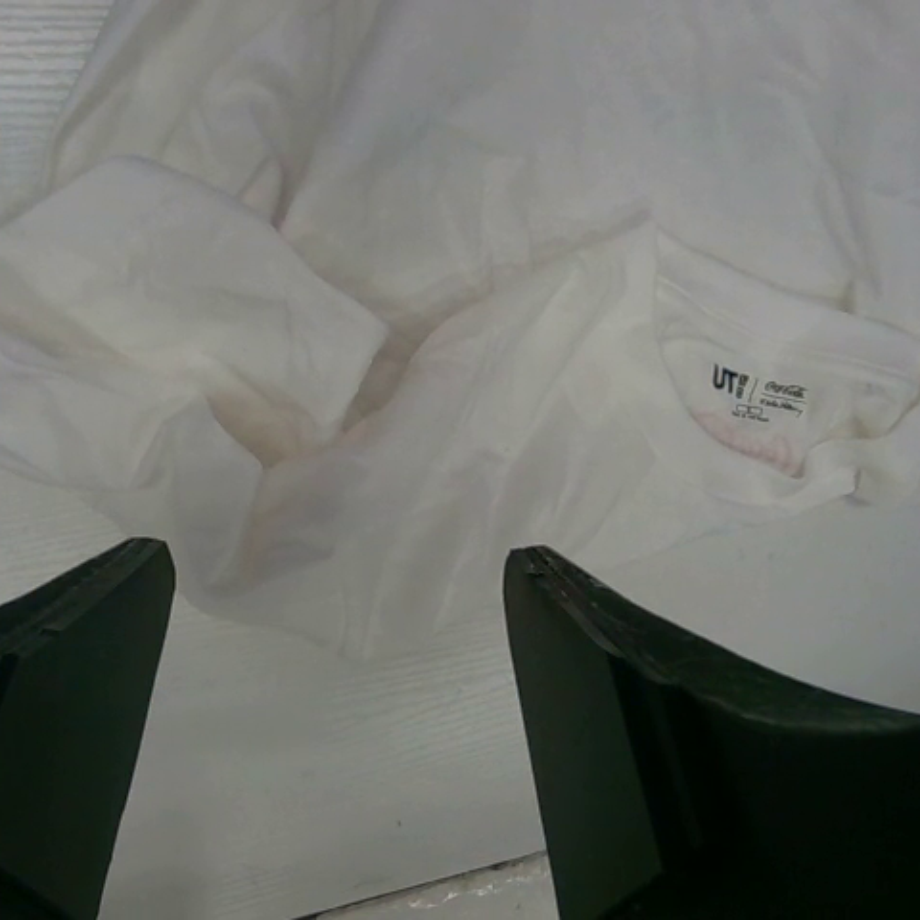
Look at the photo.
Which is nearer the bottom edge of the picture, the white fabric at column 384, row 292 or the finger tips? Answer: the finger tips
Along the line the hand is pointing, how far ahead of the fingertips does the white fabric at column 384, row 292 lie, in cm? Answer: 12.9 cm
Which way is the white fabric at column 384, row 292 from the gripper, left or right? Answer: right
